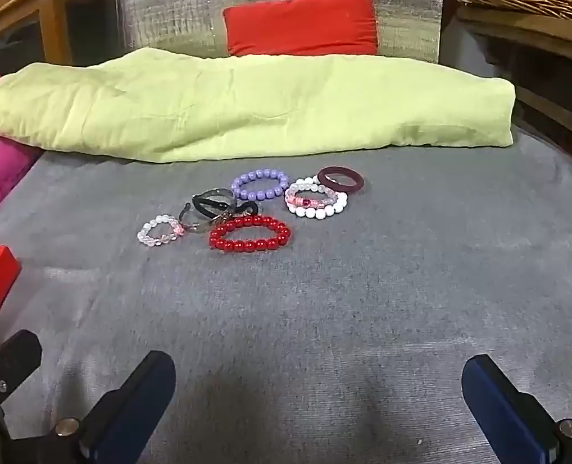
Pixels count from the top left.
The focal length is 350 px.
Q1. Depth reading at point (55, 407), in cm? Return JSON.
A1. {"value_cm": 17.4}

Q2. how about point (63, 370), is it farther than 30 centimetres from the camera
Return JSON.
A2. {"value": false}

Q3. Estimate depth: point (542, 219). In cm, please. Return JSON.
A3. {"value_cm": 30.0}

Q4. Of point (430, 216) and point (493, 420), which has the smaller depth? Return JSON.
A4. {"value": "point (493, 420)"}

